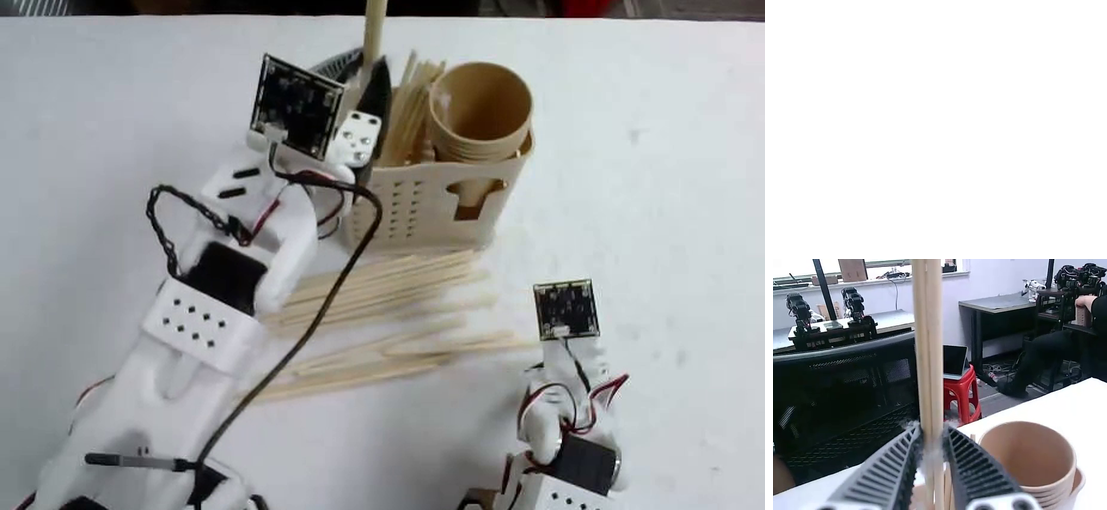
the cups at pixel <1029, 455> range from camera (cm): 22
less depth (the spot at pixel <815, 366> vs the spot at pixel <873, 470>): spot at pixel <873, 470>
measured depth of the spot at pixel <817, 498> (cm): 36
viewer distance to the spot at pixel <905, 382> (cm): 59
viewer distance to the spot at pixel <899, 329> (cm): 117
